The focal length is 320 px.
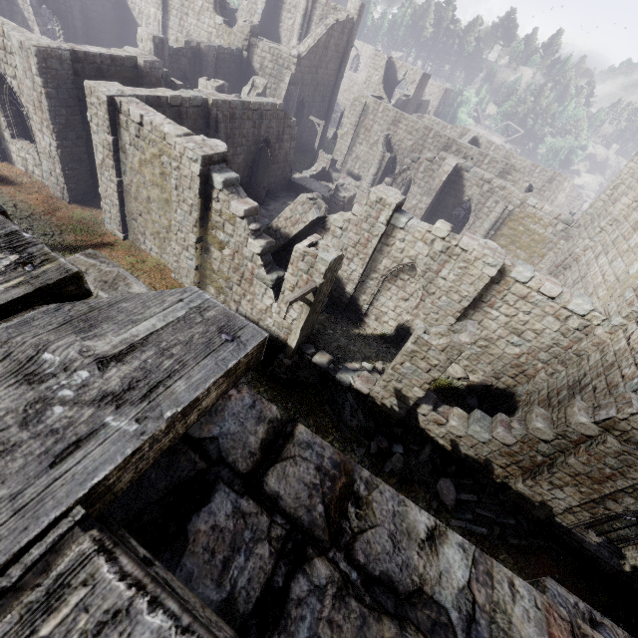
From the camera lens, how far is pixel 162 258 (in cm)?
1472

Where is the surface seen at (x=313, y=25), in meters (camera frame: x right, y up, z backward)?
(-0.56, 29.85, -32.44)

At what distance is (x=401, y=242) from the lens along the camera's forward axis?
45.4ft

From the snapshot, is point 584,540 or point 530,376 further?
point 530,376

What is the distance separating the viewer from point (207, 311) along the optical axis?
1102 millimetres

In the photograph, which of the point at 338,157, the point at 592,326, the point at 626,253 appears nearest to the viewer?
the point at 592,326

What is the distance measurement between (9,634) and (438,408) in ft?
39.5

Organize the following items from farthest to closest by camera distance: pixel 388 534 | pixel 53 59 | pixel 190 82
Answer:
pixel 190 82
pixel 53 59
pixel 388 534

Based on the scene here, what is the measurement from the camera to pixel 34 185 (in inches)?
638

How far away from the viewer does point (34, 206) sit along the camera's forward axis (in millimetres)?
14898

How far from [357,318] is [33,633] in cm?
1632

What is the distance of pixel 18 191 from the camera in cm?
1541

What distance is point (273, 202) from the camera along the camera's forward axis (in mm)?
22953

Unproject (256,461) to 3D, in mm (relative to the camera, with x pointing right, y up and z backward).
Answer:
(-262, -598, -1342)

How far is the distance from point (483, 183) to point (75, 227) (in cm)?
2546

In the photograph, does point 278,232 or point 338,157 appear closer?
point 278,232

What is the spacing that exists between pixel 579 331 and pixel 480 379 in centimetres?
429

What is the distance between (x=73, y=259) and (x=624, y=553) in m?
15.9

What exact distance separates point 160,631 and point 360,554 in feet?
2.81

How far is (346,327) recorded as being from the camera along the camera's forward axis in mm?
15852

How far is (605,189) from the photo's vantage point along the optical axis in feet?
67.3

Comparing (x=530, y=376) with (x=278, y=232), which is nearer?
(x=530, y=376)

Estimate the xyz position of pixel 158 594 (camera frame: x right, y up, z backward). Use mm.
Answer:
(-300, -513, -594)
